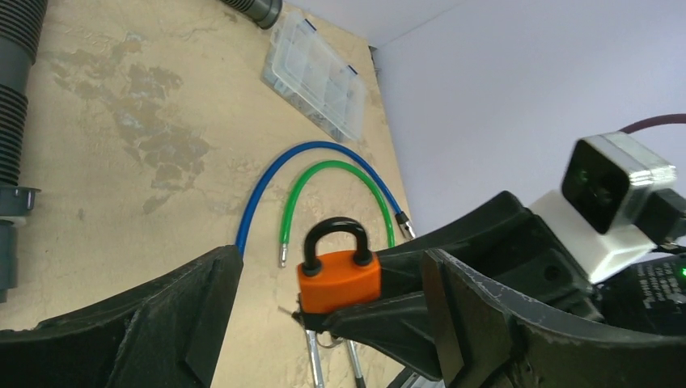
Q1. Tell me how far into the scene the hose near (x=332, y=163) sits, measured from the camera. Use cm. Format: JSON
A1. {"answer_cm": 61.0}

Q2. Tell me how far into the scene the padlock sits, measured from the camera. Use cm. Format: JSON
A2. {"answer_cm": 17.5}

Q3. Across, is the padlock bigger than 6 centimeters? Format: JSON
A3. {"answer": false}

